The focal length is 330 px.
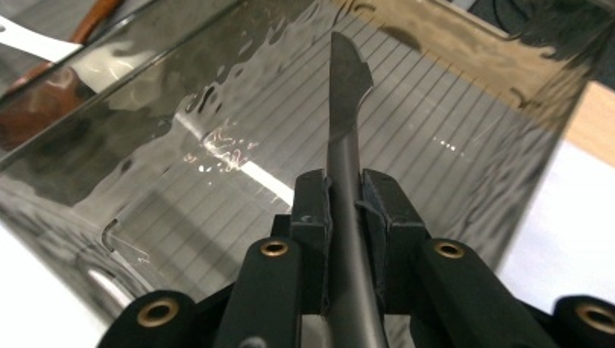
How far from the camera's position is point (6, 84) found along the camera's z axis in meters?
0.215

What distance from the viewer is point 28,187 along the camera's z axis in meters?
0.123

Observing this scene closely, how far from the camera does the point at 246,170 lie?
0.199 m

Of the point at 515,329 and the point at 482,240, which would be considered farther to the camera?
the point at 482,240

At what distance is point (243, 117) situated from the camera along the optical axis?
214 mm

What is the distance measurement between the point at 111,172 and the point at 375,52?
0.192m

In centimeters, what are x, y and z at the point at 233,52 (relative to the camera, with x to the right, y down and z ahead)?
(-4.0, -6.5, 17.7)

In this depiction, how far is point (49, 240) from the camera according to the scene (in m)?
0.112

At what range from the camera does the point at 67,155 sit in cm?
13.2

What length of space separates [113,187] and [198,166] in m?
0.046

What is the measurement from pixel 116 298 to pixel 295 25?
184mm

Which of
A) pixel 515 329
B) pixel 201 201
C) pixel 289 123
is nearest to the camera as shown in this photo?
pixel 515 329

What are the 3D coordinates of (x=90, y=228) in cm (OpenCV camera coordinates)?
(-11.5, 2.9, 17.5)

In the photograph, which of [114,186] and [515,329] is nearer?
[515,329]

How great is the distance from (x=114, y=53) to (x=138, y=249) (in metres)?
0.100

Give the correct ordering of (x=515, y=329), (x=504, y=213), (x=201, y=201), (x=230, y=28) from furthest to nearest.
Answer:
(x=201, y=201)
(x=230, y=28)
(x=504, y=213)
(x=515, y=329)

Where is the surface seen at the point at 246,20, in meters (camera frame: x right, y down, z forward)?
(-0.031, -0.080, 0.170)

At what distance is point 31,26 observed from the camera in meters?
0.235

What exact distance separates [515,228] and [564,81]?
4.91 inches

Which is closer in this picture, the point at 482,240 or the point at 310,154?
the point at 482,240

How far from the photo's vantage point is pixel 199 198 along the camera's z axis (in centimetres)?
19.1

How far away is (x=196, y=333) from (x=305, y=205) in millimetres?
36

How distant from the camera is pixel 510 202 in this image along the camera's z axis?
138 millimetres
